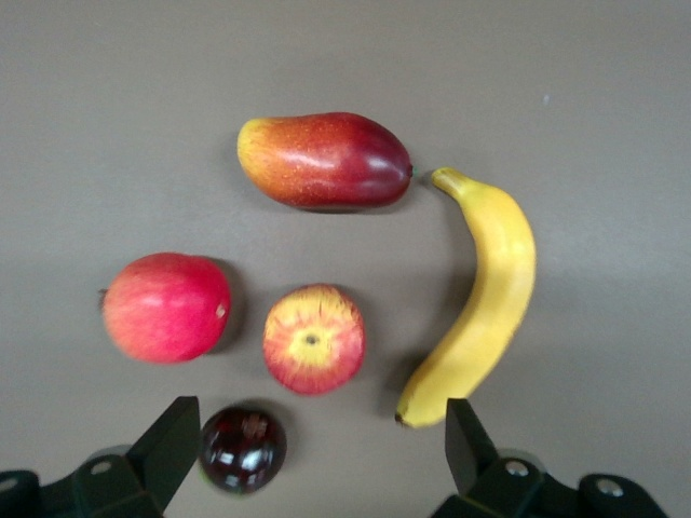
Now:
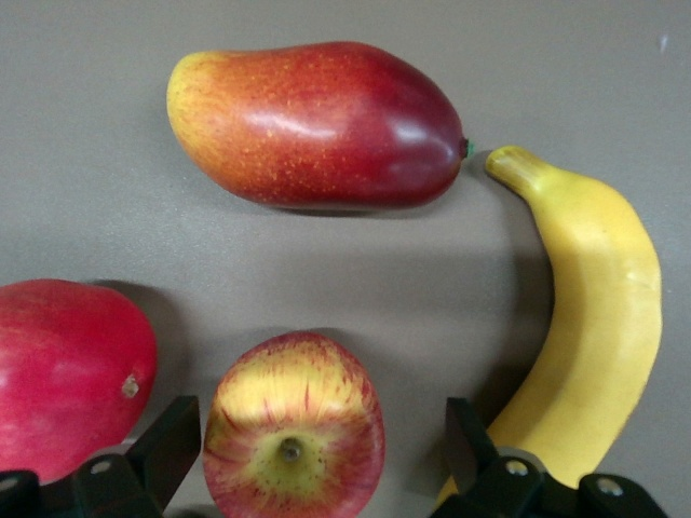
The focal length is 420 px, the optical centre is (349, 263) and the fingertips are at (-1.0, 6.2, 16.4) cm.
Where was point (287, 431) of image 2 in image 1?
[310, 328]
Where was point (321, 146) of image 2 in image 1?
[326, 173]
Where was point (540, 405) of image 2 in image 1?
[462, 325]
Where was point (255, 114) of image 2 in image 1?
[290, 156]
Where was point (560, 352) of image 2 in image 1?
[476, 294]
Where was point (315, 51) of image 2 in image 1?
[322, 119]
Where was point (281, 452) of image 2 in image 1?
[306, 341]
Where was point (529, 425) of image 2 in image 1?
[456, 337]
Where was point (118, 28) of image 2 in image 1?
[201, 100]
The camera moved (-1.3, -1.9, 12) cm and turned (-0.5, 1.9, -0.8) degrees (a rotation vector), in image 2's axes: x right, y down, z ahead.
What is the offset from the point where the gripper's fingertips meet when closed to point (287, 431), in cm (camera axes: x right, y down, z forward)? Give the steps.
In image 1: (310, 328)
Lens distortion: small
Corrected for the turn = (310, 328) rotated by (0.5, -1.9, 0.8) degrees = (295, 324)
Shift in y = 324 − 431 = -107 px
Pixels from centre = 324 − 263 = 61 px
Depth = (focal length × move down − pixels from centre × move ahead) / shift = (420 × (-1.9) − 61 × 12) / (-107) = (-798 − 732) / (-107) = -1530 / (-107) = 14.3 cm
Right of the camera = (x − centre x) × depth / focal length = (287 − 349) × 14.3 / 420 = -2.1 cm
Down from the camera = (y − centre y) × depth / focal length = (431 − 263) × 14.3 / 420 = 5.7 cm
Offset = (right, down, depth) − fingertips = (-2.1, 5.7, 14.3) − (-1.0, 6.2, 16.4) = (-1.1, -0.5, -2.1) cm
If I closed now, would that point be between the fingertips? yes
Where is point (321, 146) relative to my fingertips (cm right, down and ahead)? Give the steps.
In image 1: (326, 173)
Lens distortion: small
Corrected for the turn = (326, 173) rotated by (0.5, -1.9, 0.8) degrees = (313, 169)
Shift in y = 169 − 146 = 23 px
Pixels from centre = 169 − 263 = -94 px
Depth = (focal length × move down − pixels from centre × move ahead) / shift = (420 × (-1.9) − (-94) × 12) / 23 = (-798 − (-1128)) / 23 = 330 / 23 = 14.3 cm
Right of the camera = (x − centre x) × depth / focal length = (321 − 349) × 14.3 / 420 = -1.0 cm
Down from the camera = (y − centre y) × depth / focal length = (146 − 263) × 14.3 / 420 = -4.0 cm
Offset = (right, down, depth) − fingertips = (-1.0, -4.0, 14.3) − (-1.0, 6.2, 16.4) = (0.0, -10.2, -2.1) cm
If I closed now, would that point be between the fingertips? no
